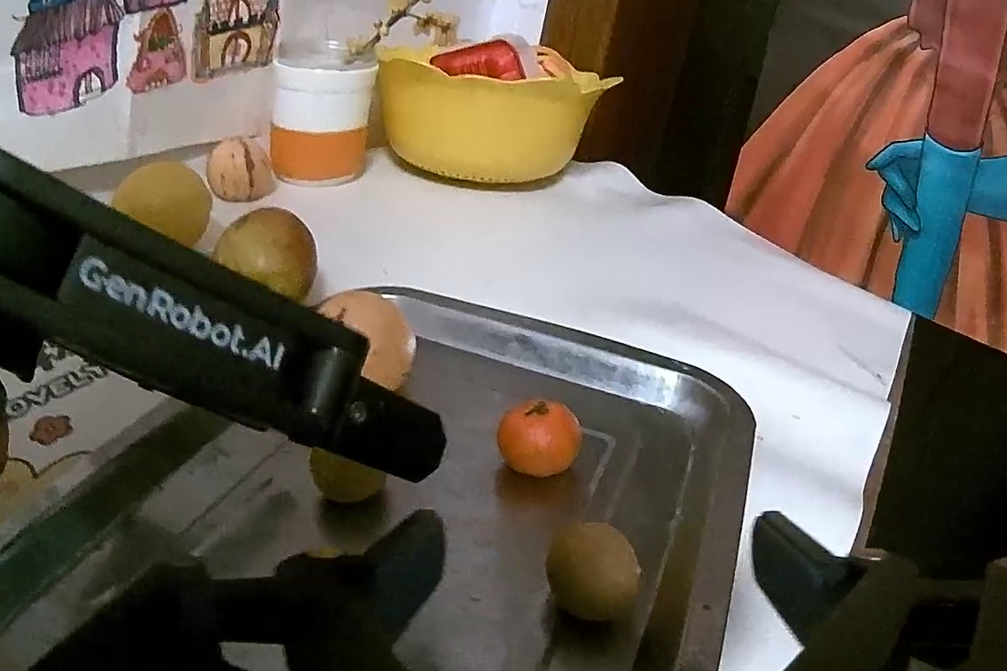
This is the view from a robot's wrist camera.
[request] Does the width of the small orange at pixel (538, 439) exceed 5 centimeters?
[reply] no
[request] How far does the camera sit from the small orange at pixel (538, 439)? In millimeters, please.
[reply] Somewhere near 224 millimeters.
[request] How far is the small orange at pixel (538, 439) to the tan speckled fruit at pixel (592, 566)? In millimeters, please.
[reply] Close to 62 millimeters.
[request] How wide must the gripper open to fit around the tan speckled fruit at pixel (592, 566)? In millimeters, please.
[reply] That'd be about 26 millimeters.
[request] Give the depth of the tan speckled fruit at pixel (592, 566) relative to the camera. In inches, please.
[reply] About 6.8 inches from the camera.
